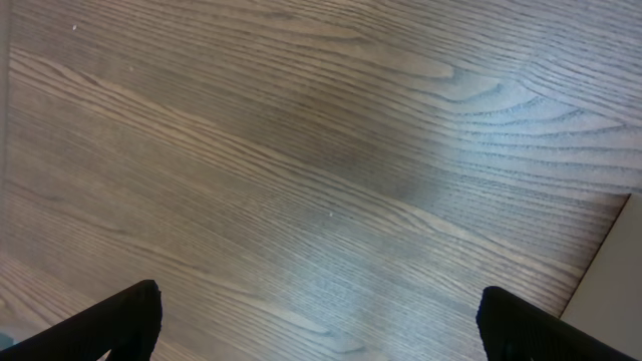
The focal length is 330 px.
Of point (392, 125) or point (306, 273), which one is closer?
point (392, 125)

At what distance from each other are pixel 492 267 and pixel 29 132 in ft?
1.77

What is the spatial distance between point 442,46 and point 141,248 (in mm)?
388

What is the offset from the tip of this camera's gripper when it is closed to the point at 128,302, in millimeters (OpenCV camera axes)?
(-47, -4, -16)

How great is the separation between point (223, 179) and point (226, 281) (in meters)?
0.12

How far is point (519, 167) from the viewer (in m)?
0.27

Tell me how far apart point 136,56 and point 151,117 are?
6.3 centimetres

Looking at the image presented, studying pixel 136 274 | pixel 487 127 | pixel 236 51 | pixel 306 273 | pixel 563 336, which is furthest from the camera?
pixel 136 274

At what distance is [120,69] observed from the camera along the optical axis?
1.127 feet

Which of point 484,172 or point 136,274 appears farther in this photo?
point 136,274

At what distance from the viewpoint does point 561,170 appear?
0.859 feet

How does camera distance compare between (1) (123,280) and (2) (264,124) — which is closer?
(2) (264,124)

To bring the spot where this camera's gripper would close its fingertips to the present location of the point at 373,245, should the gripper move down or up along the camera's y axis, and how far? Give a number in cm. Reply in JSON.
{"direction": "down", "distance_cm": 2.8}

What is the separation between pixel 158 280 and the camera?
0.39 meters

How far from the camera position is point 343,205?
31.4 centimetres

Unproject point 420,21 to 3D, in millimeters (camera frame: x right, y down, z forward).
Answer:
(80, -131, 264)

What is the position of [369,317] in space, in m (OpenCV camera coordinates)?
(0.049, 0.139, 0.333)

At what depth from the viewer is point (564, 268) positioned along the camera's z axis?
0.908 feet

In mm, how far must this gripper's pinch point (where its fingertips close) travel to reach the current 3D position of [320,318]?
276

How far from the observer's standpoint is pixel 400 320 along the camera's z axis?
1.067 ft

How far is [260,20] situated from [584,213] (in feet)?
1.06

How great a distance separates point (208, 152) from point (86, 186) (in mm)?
177

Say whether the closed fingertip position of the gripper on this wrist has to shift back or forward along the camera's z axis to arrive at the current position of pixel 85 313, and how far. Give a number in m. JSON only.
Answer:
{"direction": "back", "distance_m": 0.024}

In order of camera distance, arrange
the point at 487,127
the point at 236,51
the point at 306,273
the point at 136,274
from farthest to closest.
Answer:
1. the point at 136,274
2. the point at 306,273
3. the point at 236,51
4. the point at 487,127

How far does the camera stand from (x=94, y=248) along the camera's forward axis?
409mm

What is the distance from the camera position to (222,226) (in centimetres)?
35.3

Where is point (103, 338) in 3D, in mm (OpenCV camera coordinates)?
(-48, 34, 71)
